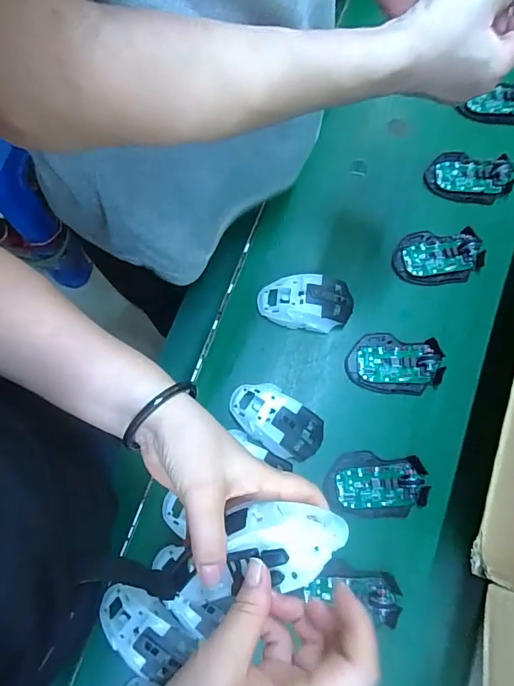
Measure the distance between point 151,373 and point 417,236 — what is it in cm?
44.8

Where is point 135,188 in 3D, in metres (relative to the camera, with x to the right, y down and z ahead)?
(-0.112, -0.141, 0.403)

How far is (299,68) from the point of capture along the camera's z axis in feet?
0.918

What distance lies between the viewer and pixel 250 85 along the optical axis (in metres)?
0.272

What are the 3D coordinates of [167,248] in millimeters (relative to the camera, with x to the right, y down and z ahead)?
(-99, -102, 472)

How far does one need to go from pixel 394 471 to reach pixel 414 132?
480 mm

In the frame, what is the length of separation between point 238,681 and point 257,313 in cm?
41.4

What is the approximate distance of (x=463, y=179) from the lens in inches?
24.12

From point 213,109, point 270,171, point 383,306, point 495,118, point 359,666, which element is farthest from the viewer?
point 495,118

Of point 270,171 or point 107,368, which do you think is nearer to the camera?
point 107,368

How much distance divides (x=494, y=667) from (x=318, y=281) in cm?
41.4

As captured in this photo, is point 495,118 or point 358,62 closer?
point 358,62

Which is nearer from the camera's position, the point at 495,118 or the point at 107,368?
the point at 107,368

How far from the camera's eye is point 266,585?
232 mm

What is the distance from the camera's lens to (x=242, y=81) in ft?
0.884

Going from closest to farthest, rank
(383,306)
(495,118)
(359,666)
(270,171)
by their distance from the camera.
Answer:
1. (359,666)
2. (270,171)
3. (383,306)
4. (495,118)

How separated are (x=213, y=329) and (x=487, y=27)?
1.245 ft

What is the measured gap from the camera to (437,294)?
569mm

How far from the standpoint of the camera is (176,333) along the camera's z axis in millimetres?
552

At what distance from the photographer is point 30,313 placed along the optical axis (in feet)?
0.937

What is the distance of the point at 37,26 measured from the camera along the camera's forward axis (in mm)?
197

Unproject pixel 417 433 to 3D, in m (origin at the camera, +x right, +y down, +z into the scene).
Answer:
(0.198, 0.114, 0.530)

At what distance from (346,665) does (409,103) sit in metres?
0.680
